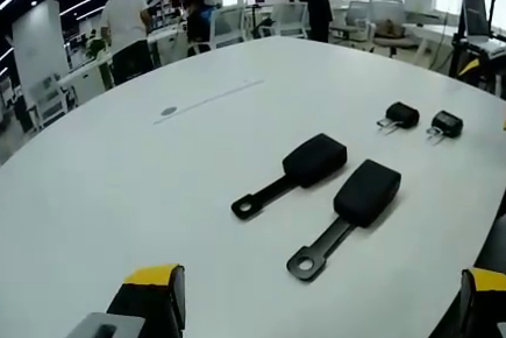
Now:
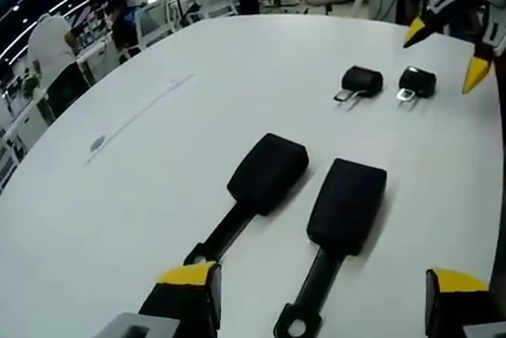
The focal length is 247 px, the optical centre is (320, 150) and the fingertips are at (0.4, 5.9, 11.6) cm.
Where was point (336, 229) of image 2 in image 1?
[354, 206]
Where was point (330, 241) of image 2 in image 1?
[347, 214]
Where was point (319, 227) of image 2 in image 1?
[341, 202]
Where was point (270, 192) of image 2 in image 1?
[312, 173]
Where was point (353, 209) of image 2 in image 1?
[371, 192]
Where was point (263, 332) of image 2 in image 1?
[279, 262]
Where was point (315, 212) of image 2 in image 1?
[342, 191]
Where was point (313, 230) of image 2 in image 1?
[337, 202]
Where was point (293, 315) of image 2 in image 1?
[306, 255]
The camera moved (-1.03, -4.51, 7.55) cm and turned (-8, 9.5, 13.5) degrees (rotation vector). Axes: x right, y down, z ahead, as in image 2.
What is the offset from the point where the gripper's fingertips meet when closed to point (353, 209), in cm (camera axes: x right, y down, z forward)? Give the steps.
In image 1: (371, 192)
Lens distortion: small
With the camera's turn undone = (371, 192) rotated by (8, -9.5, -13.5) degrees = (333, 149)
Shift in y = 149 − 209 = -60 px
Pixels from centre = 149 − 150 = -1 px
Depth = (focal length × move down − pixels from centre × move ahead) / shift = (247 × (-4.51) − (-1) × 7.55) / (-60) = (-1113.97 − (-7.55)) / (-60) = -1106.42 / (-60) = 18.4 cm
Right of the camera = (x − centre x) × depth / focal length = (353 − 320) × 18.4 / 247 = 2.5 cm
Down from the camera = (y − centre y) × depth / focal length = (209 − 150) × 18.4 / 247 = 4.4 cm
From the fingertips = (right, down, depth) − fingertips = (2.5, 4.4, 18.4) − (0.4, 5.9, 11.6) = (2.1, -1.5, 6.8) cm
Would the fingertips close on that exact spot? no
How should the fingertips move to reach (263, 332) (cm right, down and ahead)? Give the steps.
In image 1: (279, 262)
Lens distortion: too large to triangulate
Estimated depth ≈ 14.0 cm
Right of the camera ≈ -4.1 cm
Down from the camera ≈ 13.3 cm
From the fingertips = (right, down, depth) − fingertips = (-4.1, 13.3, 14.0) − (0.4, 5.9, 11.6) = (-4.5, 7.4, 2.4) cm
Would the fingertips close on that exact spot? no
